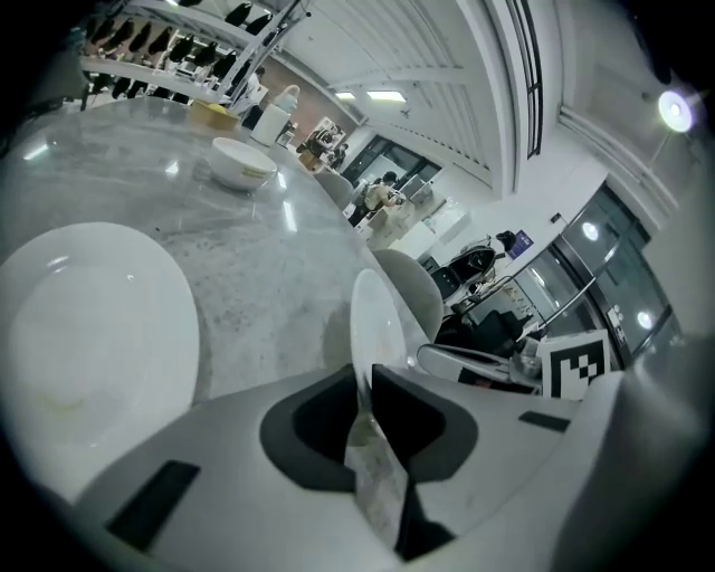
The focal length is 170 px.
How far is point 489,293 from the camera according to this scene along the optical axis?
2.31m

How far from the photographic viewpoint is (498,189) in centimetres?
215.4

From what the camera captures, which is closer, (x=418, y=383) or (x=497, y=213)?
(x=418, y=383)

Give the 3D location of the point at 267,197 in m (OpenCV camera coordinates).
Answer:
(-0.154, -0.140, 0.240)

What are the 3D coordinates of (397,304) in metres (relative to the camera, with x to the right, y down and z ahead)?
(0.070, 0.043, 0.322)

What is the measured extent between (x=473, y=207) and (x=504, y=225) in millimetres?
633

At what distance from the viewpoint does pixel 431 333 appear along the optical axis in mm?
394

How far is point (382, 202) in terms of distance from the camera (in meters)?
2.74

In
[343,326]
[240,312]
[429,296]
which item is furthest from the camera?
[429,296]

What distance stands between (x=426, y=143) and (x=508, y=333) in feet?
14.12

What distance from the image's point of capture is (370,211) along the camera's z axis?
9.142ft

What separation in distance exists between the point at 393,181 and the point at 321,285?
9.949ft

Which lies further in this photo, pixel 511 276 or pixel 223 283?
pixel 511 276

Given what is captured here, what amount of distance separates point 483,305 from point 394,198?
236.0cm

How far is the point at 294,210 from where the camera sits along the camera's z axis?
0.900ft

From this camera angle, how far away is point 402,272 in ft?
1.52

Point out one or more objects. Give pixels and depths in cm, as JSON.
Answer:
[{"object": "table", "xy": [240, 251], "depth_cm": 14.2}]

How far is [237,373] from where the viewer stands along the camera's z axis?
0.08m
